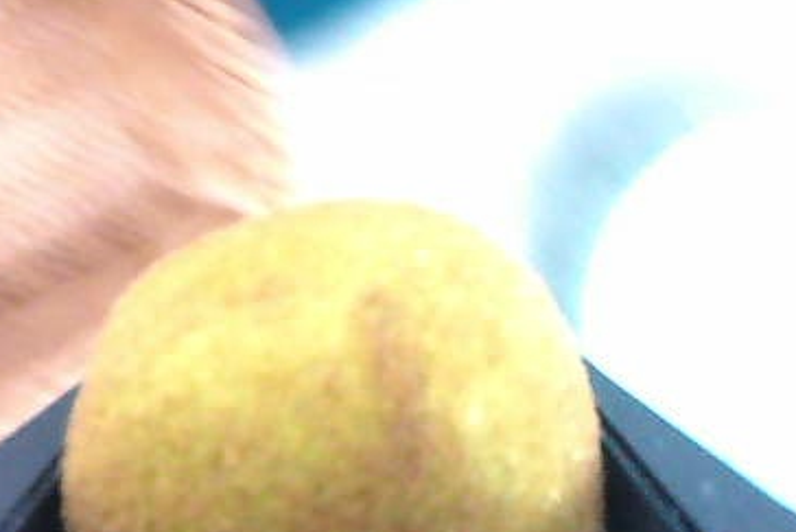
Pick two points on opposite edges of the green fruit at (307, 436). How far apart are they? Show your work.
Actual size ≈ 4.8 cm
Edges: (68, 436), (598, 436)
Size in pixels = 598 - 68 = 530 px
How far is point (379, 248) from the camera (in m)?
0.089
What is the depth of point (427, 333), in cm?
8.2
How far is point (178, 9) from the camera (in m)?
0.244
